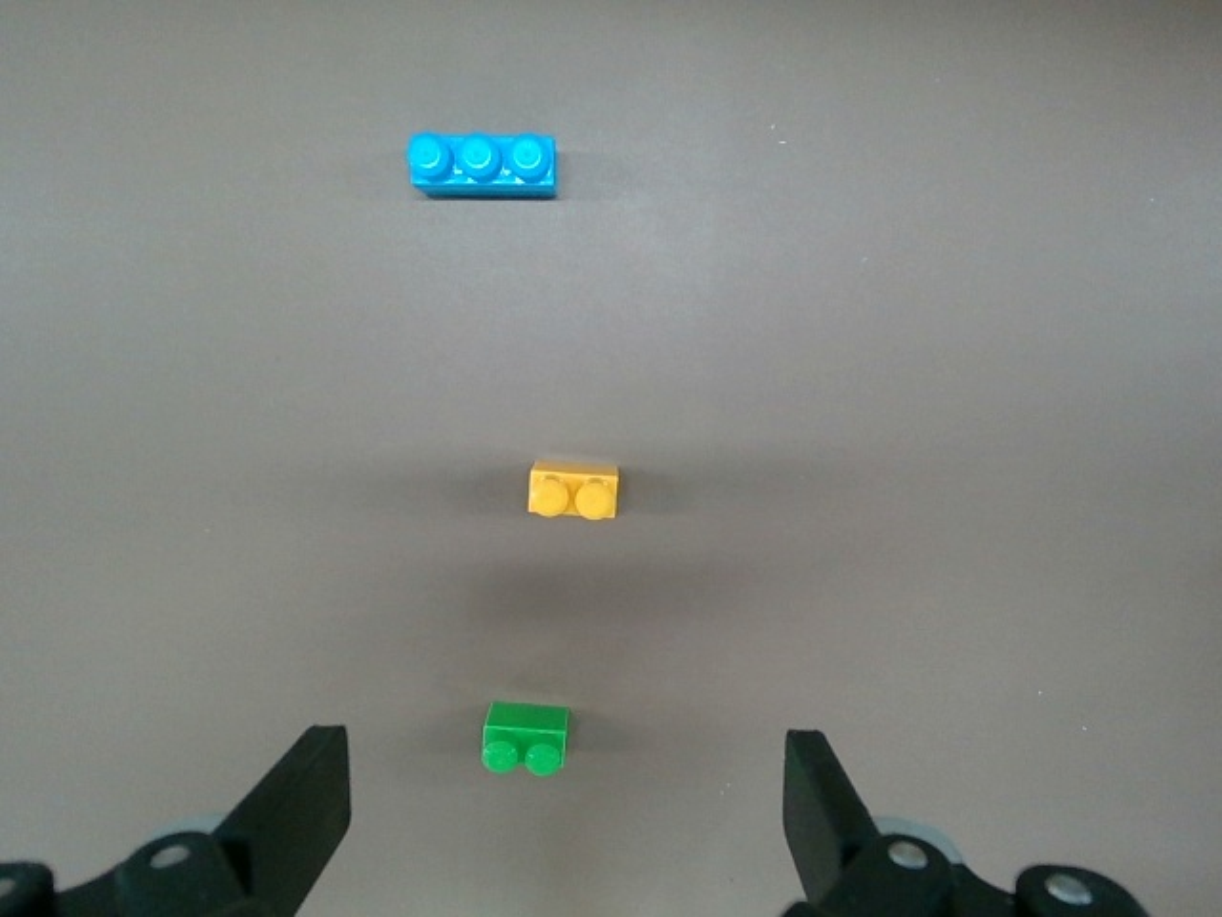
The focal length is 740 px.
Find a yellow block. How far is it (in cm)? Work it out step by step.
Pixel: (566, 488)
Edges: (528, 487), (616, 493)
Size in the image = sqrt((616 - 528)^2 + (493 - 487)^2) = 88 px
Physical size ≈ 6.1 cm
Distance = focal length * physical size / size in the image = 740 * 6.1 / 88 = 51.3 cm
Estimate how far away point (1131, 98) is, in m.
0.519
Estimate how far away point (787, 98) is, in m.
0.513
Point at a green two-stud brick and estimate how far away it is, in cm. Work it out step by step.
Pixel: (524, 734)
Edges: (483, 735), (566, 743)
Size in the image = sqrt((566 - 483)^2 + (743 - 735)^2) = 83 px
Physical size ≈ 6.4 cm
Distance = focal length * physical size / size in the image = 740 * 6.4 / 83 = 57.1 cm
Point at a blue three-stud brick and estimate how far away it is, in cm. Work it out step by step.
Pixel: (447, 163)
Edges: (409, 166), (556, 166)
Size in the image = 556 - 409 = 147 px
Physical size ≈ 9.5 cm
Distance = focal length * physical size / size in the image = 740 * 9.5 / 147 = 47.8 cm
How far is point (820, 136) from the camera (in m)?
0.519
